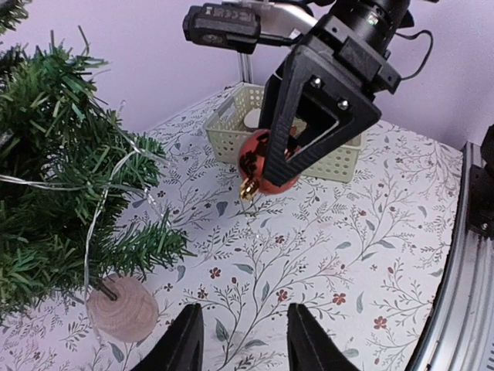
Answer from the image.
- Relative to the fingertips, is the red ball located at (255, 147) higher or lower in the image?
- In the image, the red ball located at (255, 147) appears higher than the fingertips.
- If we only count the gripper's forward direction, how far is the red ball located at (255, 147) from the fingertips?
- Something like 0.106 meters.
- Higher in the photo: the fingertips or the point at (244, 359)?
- The fingertips are higher in the photo.
